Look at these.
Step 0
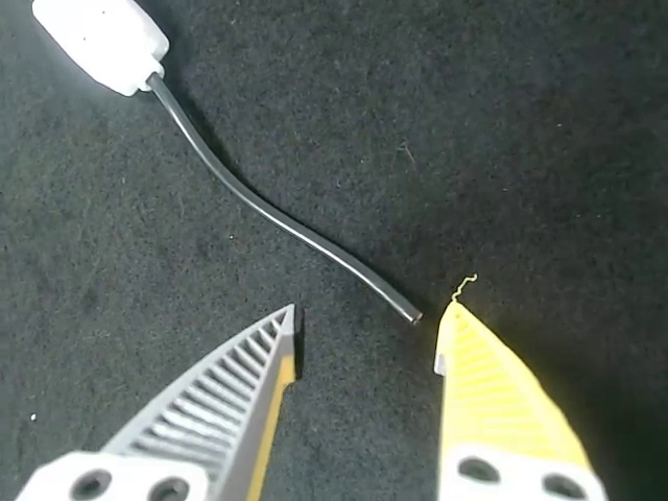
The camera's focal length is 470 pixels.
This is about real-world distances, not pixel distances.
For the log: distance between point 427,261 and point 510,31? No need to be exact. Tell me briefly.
Straight line: 7 cm.
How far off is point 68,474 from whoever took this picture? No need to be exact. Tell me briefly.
7 cm or so.
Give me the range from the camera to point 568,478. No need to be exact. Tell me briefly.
7 cm.
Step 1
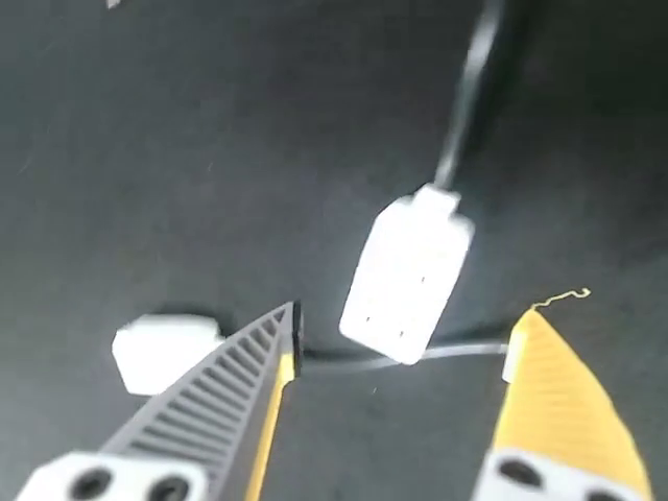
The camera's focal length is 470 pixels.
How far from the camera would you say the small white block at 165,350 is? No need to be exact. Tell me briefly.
Around 23 cm.
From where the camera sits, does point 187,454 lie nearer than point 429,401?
Yes
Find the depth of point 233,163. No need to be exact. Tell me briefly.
Roughly 20 cm.
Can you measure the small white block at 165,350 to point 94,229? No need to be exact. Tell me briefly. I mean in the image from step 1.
Around 8 cm, point to point.
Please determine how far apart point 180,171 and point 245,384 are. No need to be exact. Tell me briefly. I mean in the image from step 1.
Roughly 14 cm in a straight line.
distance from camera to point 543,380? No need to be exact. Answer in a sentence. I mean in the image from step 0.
Its depth is about 13 cm.
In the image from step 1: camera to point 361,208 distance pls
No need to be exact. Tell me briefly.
Maybe 18 cm.
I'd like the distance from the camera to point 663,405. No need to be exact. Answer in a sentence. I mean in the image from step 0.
I'd estimate 12 cm.
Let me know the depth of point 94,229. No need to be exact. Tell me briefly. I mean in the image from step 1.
Around 25 cm.
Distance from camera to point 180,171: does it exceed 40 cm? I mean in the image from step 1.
No
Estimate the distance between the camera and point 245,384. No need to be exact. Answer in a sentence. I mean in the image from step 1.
It's roughly 10 cm from the lens.
